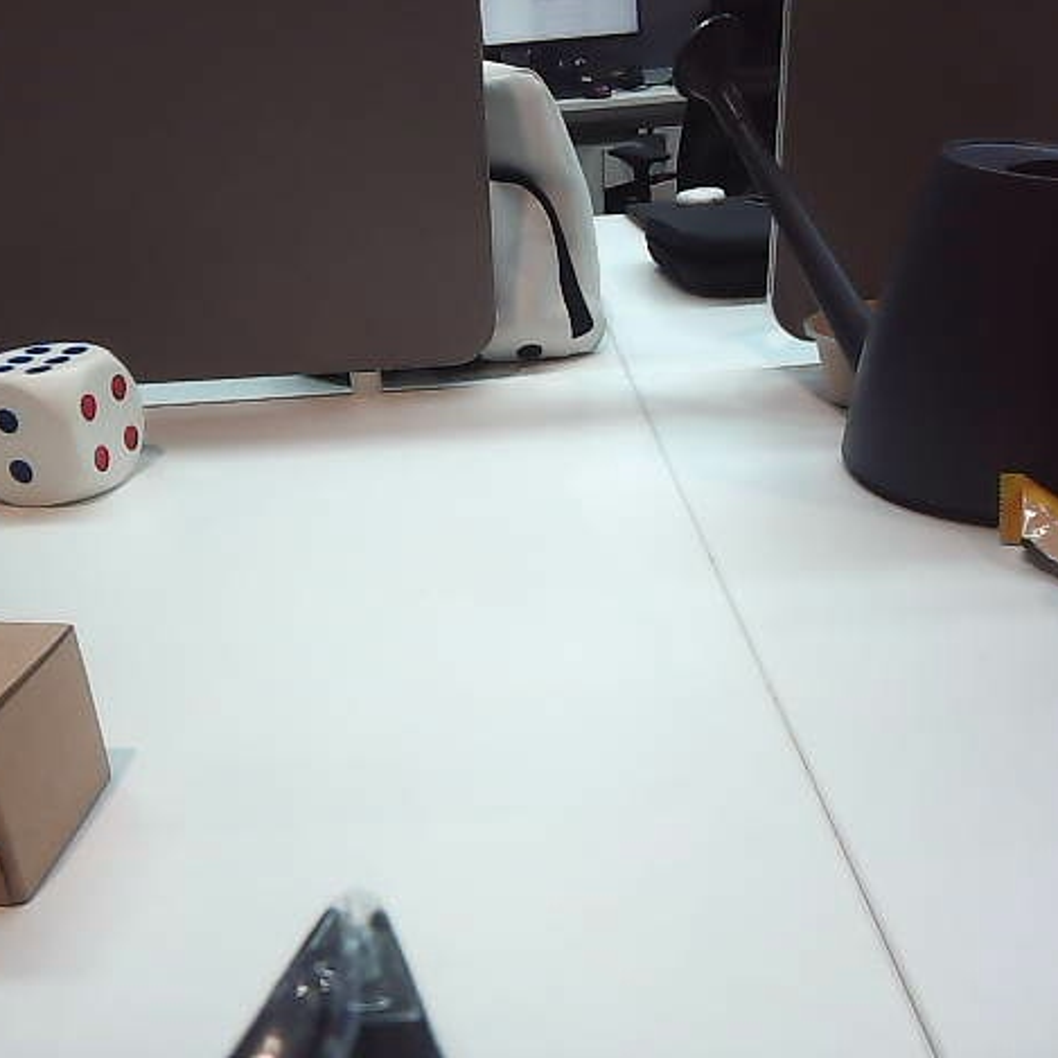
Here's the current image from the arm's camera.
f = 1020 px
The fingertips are 171 millimeters off the table.
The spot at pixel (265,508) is 0 millimeters above the table.
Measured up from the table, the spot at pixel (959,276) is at 119 millimeters.
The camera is 244 millimeters above the table.
